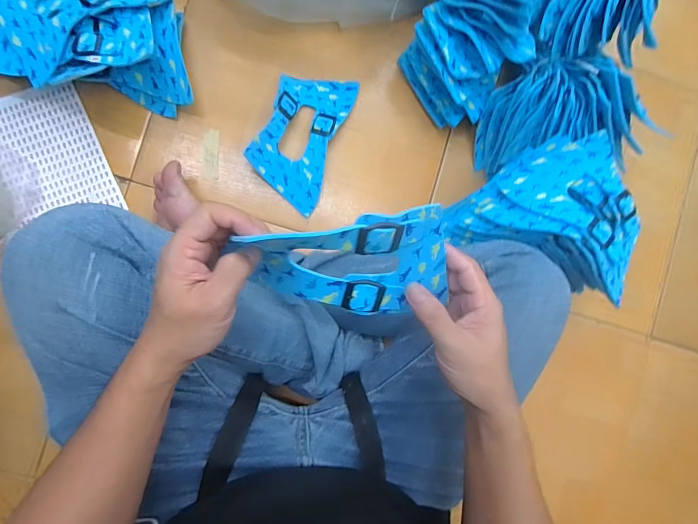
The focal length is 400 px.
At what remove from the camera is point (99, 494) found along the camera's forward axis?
0.270m

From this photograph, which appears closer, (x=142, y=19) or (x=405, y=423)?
(x=405, y=423)

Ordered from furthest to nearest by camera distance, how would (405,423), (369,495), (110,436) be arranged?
(405,423), (369,495), (110,436)

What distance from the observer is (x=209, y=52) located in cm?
55.1

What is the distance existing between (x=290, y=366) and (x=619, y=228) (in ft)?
1.366

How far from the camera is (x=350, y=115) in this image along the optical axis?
58.9 cm

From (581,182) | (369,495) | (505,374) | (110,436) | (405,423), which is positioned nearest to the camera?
(110,436)

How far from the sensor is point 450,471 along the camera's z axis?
16.40 inches

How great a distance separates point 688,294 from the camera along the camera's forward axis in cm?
70.0

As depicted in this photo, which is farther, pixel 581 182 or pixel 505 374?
pixel 581 182

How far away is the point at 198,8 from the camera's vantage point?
0.552 metres

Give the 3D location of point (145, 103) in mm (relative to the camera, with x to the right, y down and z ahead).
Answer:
(-271, -211, 537)

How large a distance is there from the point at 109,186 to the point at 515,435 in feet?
1.815

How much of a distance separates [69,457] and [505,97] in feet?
1.930

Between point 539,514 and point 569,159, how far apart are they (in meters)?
0.368

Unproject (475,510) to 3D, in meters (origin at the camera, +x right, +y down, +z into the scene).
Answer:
(0.107, 0.212, 0.343)

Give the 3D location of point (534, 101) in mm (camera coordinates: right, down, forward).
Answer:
(236, -205, 513)

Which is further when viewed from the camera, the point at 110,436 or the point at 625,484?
the point at 625,484

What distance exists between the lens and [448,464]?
417 mm

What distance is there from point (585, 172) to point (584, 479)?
0.481 meters

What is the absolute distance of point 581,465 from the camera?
630 millimetres

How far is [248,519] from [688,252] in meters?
0.792

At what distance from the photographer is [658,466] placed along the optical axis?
0.642 metres
